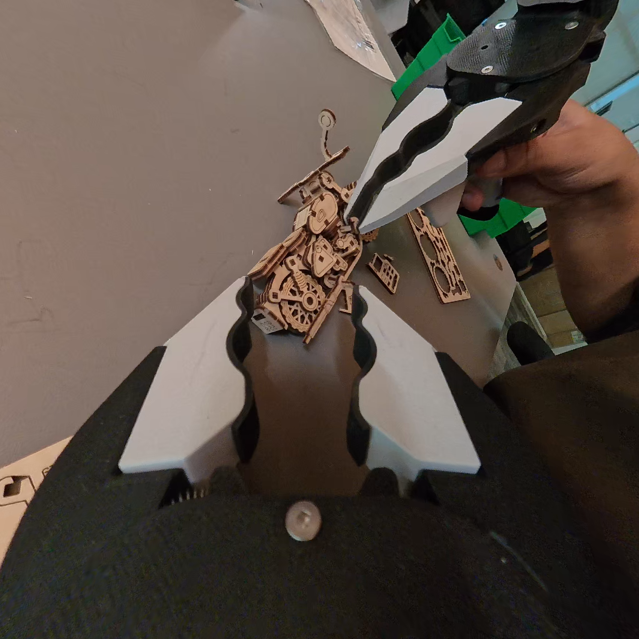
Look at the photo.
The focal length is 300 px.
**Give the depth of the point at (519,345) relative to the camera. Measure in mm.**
Depth: 419 mm.

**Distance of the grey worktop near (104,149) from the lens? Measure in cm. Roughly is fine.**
The grey worktop near (104,149) sits about 14 cm away.

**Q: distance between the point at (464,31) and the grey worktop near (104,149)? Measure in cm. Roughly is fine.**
About 343 cm.

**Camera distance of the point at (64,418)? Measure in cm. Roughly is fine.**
About 10 cm.

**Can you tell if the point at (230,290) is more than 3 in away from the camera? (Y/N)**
Y

